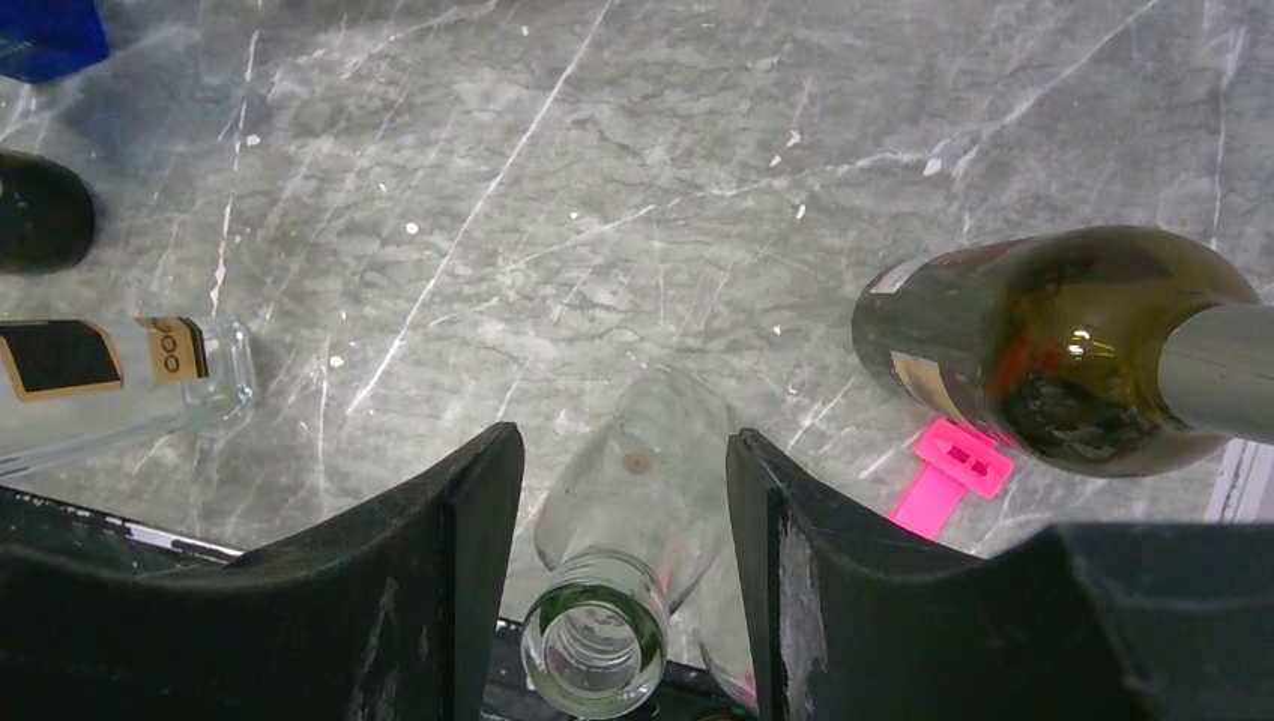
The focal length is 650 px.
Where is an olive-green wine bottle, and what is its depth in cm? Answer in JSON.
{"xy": [45, 202], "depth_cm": 37.3}
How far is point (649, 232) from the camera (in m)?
0.375
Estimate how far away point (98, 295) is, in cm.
40.9
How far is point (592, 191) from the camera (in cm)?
37.6
